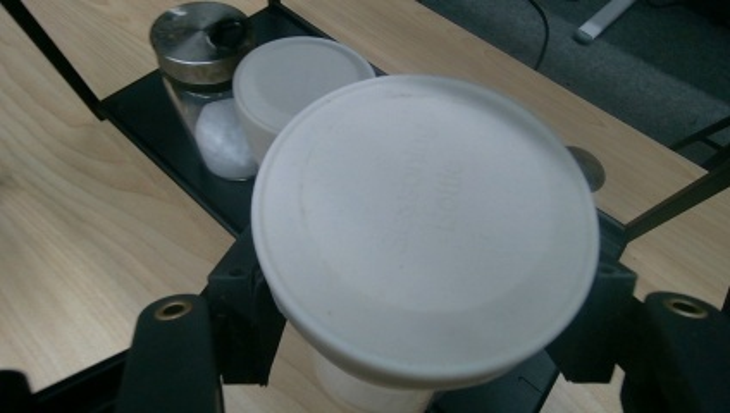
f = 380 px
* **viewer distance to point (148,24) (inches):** 14.3
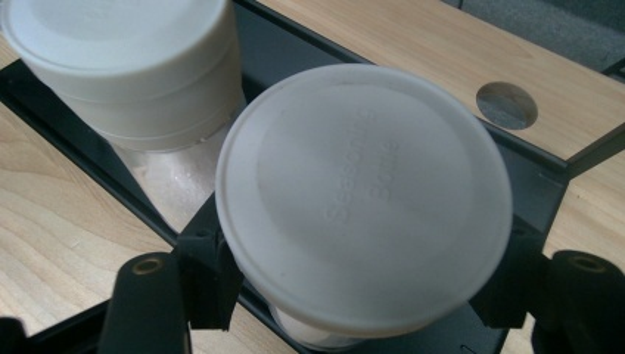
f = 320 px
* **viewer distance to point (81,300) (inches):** 7.3
